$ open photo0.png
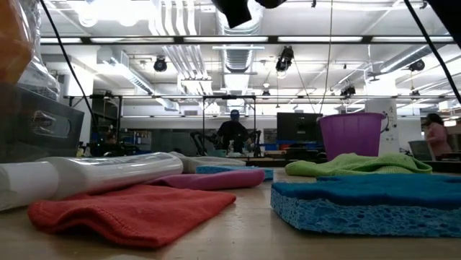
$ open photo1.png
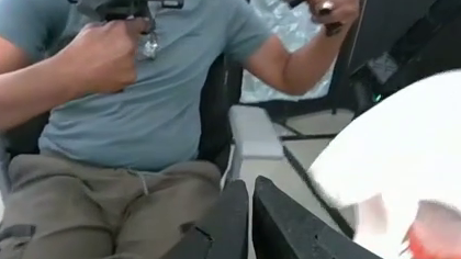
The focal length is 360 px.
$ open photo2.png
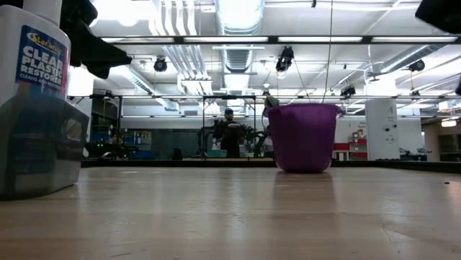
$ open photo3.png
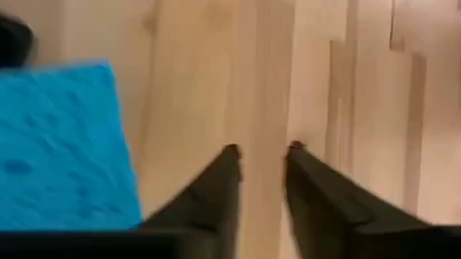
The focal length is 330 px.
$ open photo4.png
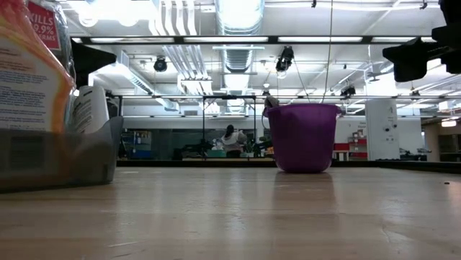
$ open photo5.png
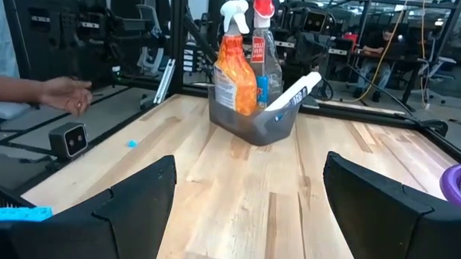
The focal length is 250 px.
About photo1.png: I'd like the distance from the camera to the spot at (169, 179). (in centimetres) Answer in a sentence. In camera coordinates, the spot at (169, 179) has a depth of 75.4 centimetres.
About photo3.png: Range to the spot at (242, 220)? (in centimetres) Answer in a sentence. The spot at (242, 220) appears at a camera distance of 21.2 centimetres.
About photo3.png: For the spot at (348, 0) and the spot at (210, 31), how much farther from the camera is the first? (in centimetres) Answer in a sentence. The range offset of the spot at (348, 0) beyond the spot at (210, 31) is 3.7 centimetres.
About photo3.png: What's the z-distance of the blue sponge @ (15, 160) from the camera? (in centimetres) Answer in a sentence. The blue sponge @ (15, 160) lies at roughly 11.1 centimetres from the camera.
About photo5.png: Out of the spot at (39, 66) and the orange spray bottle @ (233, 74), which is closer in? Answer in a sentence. Between the spot at (39, 66) and the orange spray bottle @ (233, 74), the one that comes first in depth is the orange spray bottle @ (233, 74).
